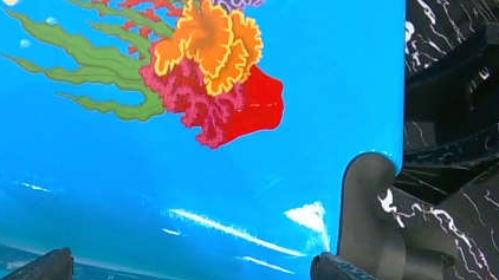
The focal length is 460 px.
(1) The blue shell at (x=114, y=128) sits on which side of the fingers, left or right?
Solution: left
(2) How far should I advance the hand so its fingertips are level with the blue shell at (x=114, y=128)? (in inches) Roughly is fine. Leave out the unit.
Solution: 2
